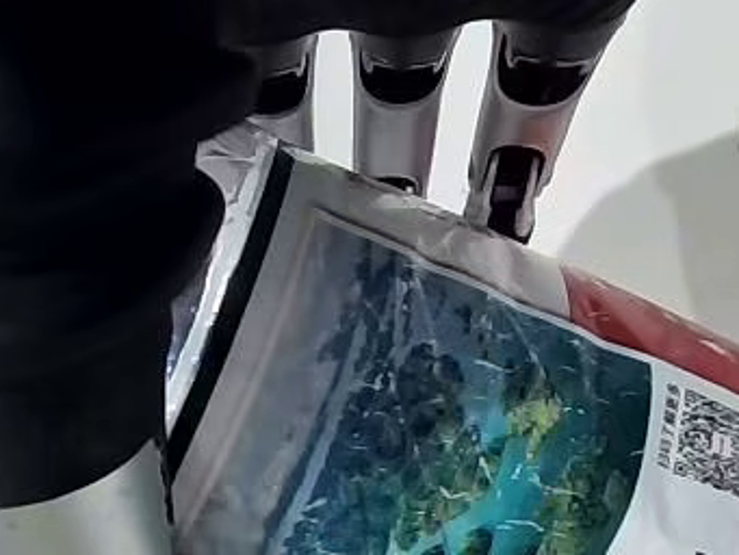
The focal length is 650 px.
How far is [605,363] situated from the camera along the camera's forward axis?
0.316 ft

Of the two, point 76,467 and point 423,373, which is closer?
point 76,467

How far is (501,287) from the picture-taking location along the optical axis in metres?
0.096

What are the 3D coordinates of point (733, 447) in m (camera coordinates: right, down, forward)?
(0.052, 0.025, 0.100)

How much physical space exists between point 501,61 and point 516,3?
0.040 m

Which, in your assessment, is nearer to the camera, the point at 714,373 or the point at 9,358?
the point at 9,358

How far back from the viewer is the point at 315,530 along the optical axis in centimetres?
8.1

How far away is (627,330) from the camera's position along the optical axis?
4.01 inches

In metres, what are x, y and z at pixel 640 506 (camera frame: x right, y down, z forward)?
(0.037, 0.031, 0.091)

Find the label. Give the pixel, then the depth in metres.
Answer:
(514, 501), 0.087 metres

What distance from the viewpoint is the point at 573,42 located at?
0.355 feet

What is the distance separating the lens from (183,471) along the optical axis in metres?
0.078

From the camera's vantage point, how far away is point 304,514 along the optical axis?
80 mm

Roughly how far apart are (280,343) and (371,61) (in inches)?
2.48

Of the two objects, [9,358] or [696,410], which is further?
[696,410]

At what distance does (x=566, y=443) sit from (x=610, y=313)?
0.023 meters

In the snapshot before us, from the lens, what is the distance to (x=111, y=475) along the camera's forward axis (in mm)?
59

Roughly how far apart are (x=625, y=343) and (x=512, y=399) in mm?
21
